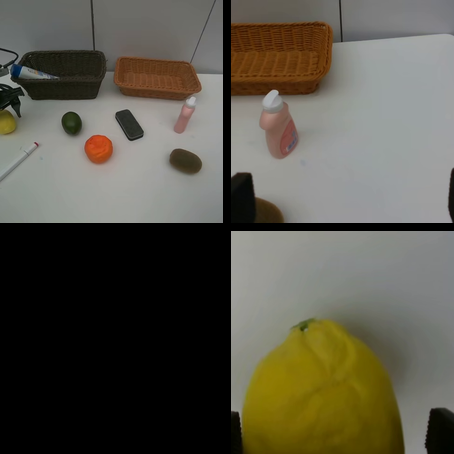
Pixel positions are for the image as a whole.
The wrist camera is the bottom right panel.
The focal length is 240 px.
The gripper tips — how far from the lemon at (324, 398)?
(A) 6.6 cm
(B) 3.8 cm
B
